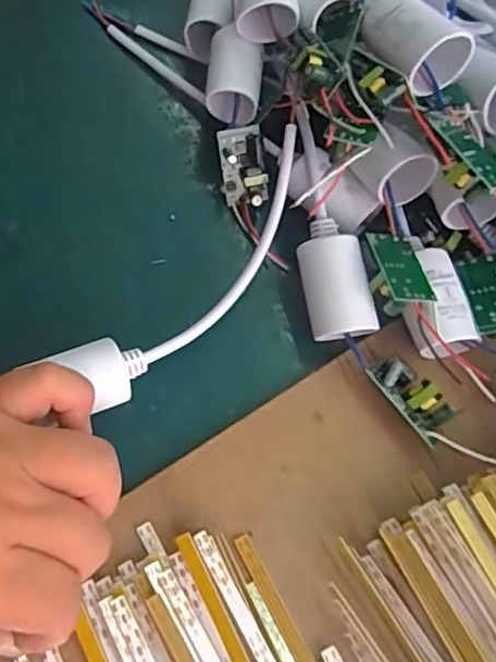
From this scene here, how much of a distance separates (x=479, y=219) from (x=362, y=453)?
4.66 inches

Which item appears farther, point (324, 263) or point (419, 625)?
point (324, 263)

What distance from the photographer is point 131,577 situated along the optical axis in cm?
24.4

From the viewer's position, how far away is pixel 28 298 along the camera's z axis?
281 mm

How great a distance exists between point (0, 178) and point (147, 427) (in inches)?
5.75

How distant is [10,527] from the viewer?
0.196m

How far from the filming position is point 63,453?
21.8cm

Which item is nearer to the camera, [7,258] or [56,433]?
[56,433]

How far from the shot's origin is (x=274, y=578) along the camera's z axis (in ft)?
0.843

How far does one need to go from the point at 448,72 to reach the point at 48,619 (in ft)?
0.844

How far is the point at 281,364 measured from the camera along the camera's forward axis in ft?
0.953

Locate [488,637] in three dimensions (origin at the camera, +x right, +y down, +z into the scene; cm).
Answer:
(8.1, 10.5, 25.1)

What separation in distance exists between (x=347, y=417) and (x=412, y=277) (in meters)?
0.065

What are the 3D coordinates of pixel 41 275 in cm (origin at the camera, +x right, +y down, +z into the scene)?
(-9.9, -2.7, 28.5)

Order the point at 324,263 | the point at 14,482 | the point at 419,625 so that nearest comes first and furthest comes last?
1. the point at 14,482
2. the point at 419,625
3. the point at 324,263

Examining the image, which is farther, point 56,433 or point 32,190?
point 32,190

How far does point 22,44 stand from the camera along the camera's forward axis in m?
0.327

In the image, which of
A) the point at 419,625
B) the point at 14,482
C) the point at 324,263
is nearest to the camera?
the point at 14,482

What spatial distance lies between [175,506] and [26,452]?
70 millimetres

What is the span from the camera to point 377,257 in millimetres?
275

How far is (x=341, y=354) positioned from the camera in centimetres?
29.3

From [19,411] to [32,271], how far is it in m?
0.089

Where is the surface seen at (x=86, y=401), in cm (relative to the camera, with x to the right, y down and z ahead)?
(-6.1, 2.6, 23.0)
